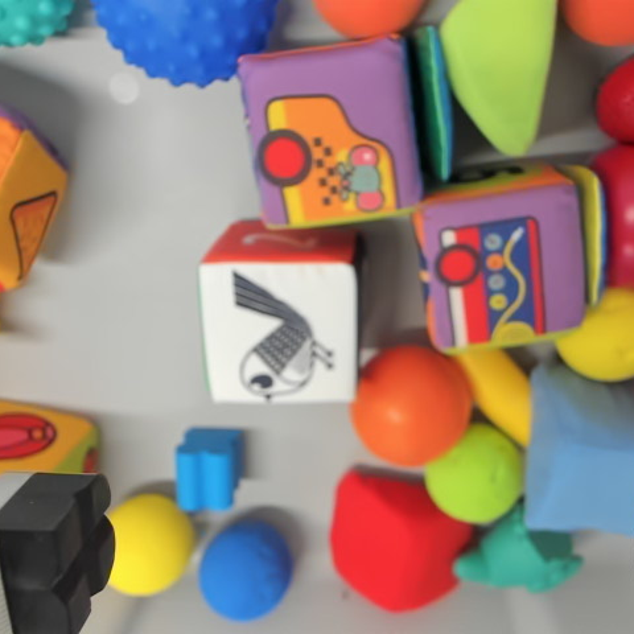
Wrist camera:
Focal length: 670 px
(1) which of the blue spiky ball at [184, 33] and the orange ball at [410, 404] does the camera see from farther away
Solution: the orange ball
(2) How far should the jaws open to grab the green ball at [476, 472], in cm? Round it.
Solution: 6 centimeters
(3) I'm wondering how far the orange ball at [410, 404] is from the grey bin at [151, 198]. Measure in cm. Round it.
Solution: 19 centimeters
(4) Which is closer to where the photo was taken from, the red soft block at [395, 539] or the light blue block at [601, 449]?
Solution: the light blue block
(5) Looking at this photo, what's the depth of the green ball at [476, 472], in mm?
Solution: 399 millimeters
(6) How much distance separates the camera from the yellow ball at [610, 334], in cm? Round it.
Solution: 37 centimeters
